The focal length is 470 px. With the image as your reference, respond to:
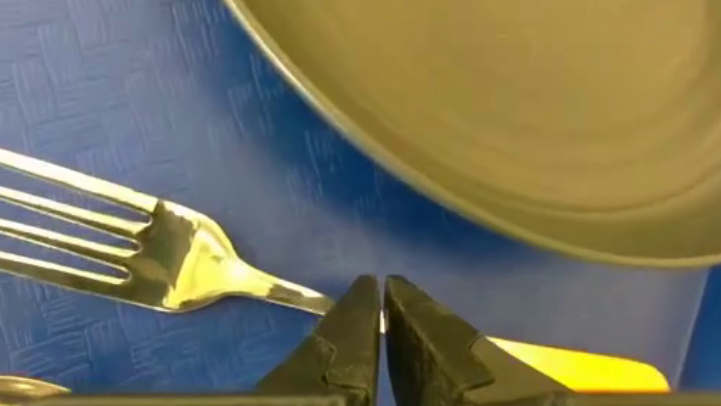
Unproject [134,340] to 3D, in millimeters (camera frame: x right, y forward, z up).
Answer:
(-59, 116, -36)

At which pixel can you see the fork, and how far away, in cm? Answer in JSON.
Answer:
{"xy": [165, 244], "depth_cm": 12.0}

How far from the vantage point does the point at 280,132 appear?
13.6 centimetres

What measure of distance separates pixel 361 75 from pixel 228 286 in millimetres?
69

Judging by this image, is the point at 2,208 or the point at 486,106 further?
the point at 486,106

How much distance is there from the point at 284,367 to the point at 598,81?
147 mm

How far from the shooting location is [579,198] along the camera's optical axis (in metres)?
0.145

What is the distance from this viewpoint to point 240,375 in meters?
0.123

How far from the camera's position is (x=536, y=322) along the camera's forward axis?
151mm

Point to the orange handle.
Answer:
[594,372]

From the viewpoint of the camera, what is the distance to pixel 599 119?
0.516ft

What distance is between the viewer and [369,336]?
0.072 m

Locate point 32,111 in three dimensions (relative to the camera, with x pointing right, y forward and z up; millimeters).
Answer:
(-84, 114, 23)

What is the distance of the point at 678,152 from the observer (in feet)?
0.527

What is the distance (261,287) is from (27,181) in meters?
0.065

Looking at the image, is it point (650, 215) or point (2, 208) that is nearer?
point (2, 208)

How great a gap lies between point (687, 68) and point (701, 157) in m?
0.035

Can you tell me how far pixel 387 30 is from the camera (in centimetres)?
13.8
